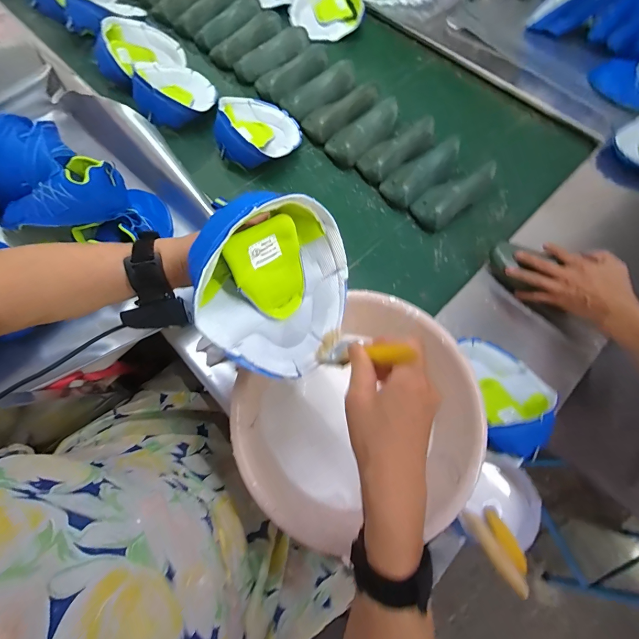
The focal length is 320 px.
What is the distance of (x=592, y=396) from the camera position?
0.662 meters

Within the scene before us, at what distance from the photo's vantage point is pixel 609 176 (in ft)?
2.561

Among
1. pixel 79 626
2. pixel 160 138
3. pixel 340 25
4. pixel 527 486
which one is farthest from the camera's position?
pixel 340 25

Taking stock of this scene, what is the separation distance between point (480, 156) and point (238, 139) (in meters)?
0.560

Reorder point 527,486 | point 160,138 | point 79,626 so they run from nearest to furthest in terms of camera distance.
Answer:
point 79,626
point 527,486
point 160,138

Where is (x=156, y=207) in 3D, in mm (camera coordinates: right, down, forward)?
(-317, -218, 632)

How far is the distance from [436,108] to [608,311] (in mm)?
652

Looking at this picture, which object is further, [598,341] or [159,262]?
[598,341]

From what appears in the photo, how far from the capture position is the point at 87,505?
0.240 metres

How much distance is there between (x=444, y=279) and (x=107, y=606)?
0.645 metres

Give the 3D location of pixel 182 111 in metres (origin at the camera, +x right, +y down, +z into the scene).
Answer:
(-0.313, -0.475, 0.743)

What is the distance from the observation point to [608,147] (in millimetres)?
780

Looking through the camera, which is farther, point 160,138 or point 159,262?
point 160,138

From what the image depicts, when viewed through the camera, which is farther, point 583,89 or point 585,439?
point 583,89

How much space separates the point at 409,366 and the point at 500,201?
0.653 meters

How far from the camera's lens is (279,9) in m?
0.967

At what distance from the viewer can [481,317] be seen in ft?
2.471

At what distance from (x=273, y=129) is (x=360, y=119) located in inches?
8.16

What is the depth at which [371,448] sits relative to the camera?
252mm

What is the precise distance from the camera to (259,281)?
32.7 centimetres

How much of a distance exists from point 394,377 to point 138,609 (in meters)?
0.224

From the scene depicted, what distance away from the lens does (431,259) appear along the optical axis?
676mm

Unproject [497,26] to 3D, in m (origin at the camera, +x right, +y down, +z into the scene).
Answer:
(0.525, -0.863, 0.958)
